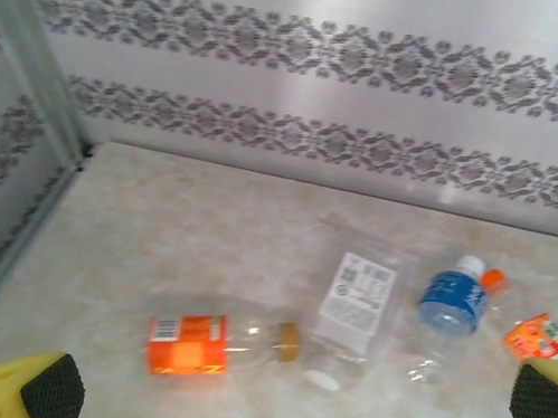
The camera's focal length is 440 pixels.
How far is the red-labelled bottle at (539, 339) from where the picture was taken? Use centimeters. approx. 44.1 centimeters
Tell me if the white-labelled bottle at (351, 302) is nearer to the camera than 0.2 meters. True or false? false
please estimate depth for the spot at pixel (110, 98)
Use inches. approx. 24.3 inches
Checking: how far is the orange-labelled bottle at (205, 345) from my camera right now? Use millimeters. approx. 429 millimeters
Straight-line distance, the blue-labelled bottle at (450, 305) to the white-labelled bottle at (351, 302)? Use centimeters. approx. 10.4 centimeters
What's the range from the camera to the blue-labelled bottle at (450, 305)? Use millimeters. approx. 457 millimeters
